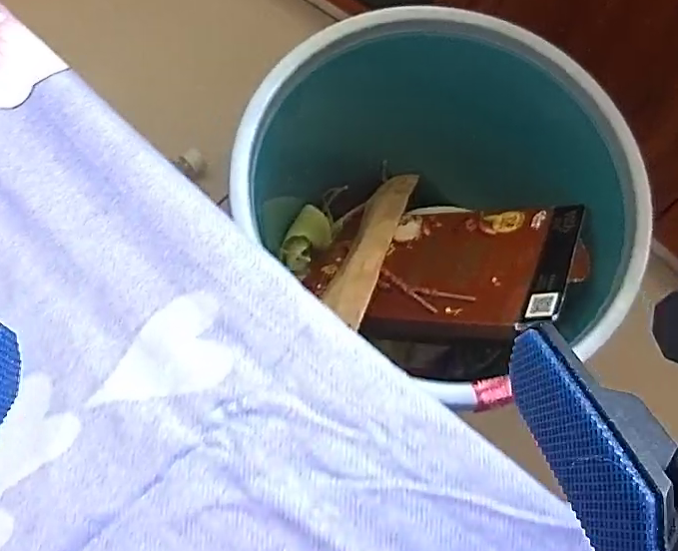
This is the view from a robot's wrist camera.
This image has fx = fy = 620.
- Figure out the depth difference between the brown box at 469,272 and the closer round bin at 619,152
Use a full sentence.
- Measured from the camera, the brown box at 469,272 sits behind the round bin at 619,152 by 50mm.
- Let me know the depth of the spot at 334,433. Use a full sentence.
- The spot at 334,433 is at a depth of 215mm.
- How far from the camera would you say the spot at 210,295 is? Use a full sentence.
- In camera coordinates, the spot at 210,295 has a depth of 230mm.
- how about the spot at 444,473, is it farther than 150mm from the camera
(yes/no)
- yes
